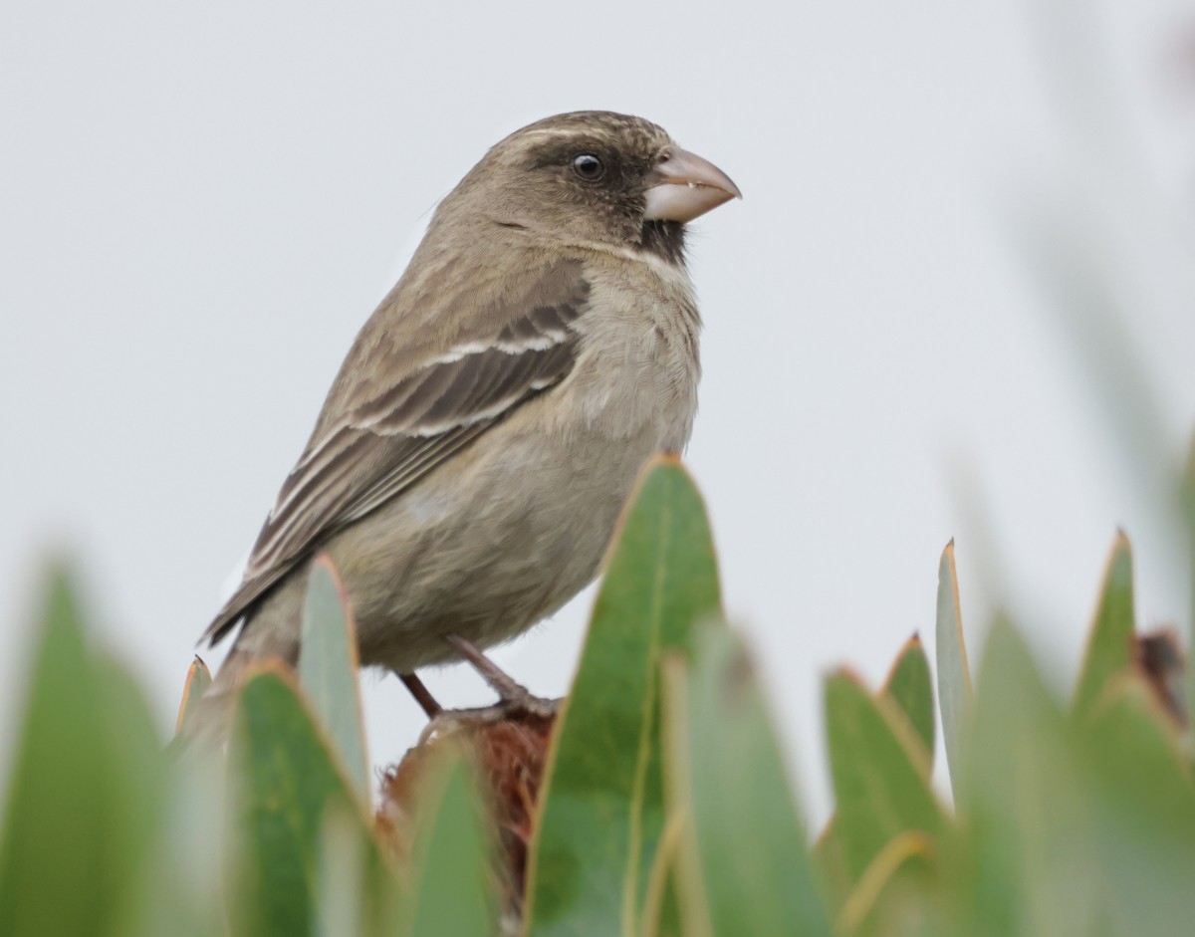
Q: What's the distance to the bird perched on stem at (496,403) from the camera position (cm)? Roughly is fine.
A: 32 cm
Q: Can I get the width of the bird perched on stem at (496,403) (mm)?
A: 44 mm
